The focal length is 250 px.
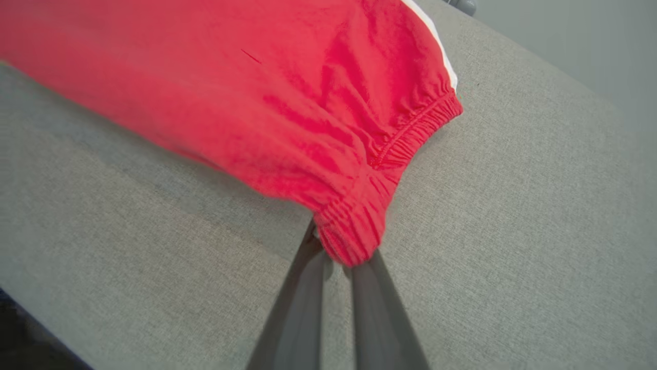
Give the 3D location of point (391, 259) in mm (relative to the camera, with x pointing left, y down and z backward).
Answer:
(-47, 55, -184)

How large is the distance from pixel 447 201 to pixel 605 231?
161mm

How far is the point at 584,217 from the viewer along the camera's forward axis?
0.718 ft

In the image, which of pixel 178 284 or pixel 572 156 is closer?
pixel 178 284

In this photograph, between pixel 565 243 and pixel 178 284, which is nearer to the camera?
pixel 178 284

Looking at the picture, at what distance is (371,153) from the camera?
17.8 cm

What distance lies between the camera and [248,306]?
0.555 feet

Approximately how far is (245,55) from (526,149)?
26.3 cm

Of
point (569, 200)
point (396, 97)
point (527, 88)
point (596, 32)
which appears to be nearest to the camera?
point (396, 97)

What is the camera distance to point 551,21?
46.1 cm

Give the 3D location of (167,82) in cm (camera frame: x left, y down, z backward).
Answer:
(10.3, -6.5, -15.9)

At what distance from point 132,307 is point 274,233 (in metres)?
0.108

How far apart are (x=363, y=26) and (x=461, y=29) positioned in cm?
14.8

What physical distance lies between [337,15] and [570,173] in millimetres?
262

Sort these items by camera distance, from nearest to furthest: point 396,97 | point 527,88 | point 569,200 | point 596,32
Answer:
point 396,97
point 569,200
point 527,88
point 596,32

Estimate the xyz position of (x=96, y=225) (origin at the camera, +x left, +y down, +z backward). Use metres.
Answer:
(0.166, 0.030, -0.175)

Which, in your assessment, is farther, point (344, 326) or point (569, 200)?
point (569, 200)

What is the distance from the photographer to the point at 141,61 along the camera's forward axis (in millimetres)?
169

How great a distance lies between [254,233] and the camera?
17.9 centimetres

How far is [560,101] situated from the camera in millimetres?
266

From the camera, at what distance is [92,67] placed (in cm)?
16.1

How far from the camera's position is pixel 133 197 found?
179 mm

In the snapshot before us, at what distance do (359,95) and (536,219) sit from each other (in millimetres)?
183
